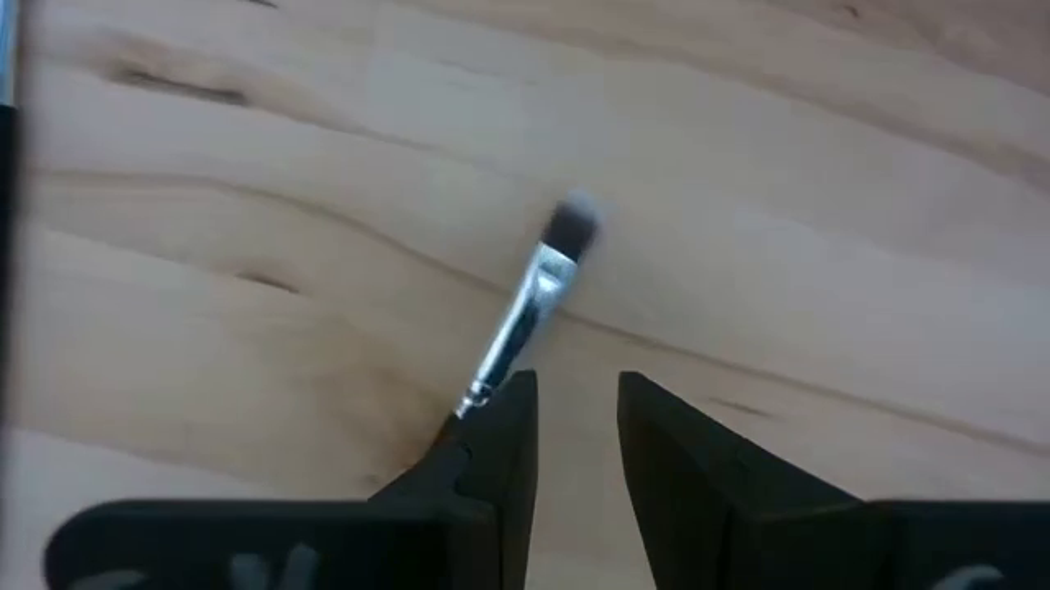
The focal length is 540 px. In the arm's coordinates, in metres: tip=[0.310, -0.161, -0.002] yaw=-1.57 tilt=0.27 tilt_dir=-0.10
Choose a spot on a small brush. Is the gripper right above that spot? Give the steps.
Small brush: pixel (529, 320)
Going straight down, the gripper lands at: (572, 376)
Error right in the image ≈ -0.010 m
Error up in the image ≈ 0.013 m
Image right, in the arm's axes = (cos(yaw), sin(yaw)) = (cos(-1.57), sin(-1.57)) = (0.001, -1.000)
Image up, in the arm's axes = (-sin(yaw), cos(yaw)) = (1.000, 0.001)
Move = error right × image right + error up × image up = -0.010 × (0.001, -1.000) + 0.013 × (1.000, 0.001) = (0.013, 0.010) m
Target = tip + move = (0.310, -0.161) + (0.013, 0.010) = (0.323, -0.151) m
Distance to move = √(0.013² + 0.010²) = 0.016 m
Lined up (within 0.02 m)? 0.016 < 0.02, so yes
